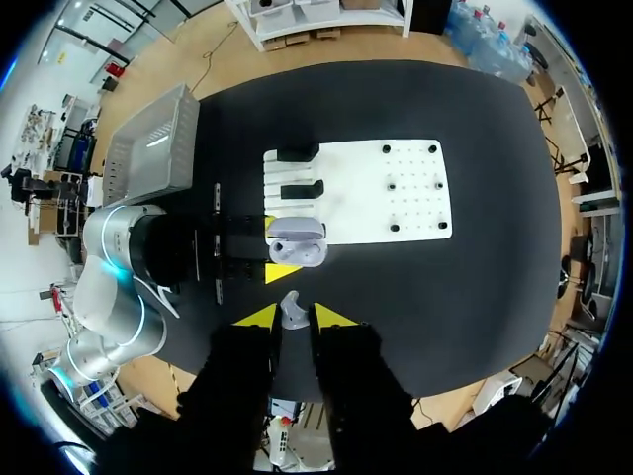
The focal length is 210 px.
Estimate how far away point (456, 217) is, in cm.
26.6
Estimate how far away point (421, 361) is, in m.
0.275
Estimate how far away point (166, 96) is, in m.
0.323
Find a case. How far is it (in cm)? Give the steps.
Location: (295, 246)
Opposite edges: (270, 241), (325, 241)
Apparent size = 325 - 270 = 55 px
Actual size: about 4.9 cm
Distance = focal length * actual size / apparent size = 210 * 4.9 / 55 = 18.7 cm
